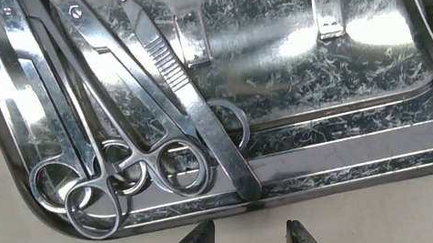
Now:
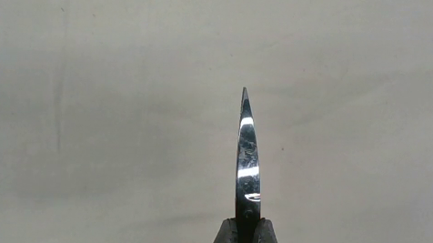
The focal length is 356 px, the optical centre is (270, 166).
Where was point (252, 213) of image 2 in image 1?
moved
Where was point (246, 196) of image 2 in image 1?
moved
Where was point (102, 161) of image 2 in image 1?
out of view
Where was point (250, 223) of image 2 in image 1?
on the gripper
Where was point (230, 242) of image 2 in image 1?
on the gripper
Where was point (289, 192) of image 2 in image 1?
out of view
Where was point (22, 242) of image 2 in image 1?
out of view
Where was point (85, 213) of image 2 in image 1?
out of view
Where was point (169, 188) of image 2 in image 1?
out of view
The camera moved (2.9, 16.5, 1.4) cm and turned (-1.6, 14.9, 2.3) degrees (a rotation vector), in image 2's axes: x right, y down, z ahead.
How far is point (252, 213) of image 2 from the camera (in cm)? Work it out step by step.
Match in image 1: it moved, so can't triangulate
Estimated depth ≈ 13.7 cm
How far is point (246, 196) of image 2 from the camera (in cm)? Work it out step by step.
Match in image 1: it moved, so can't triangulate
Estimated depth ≈ 13.6 cm
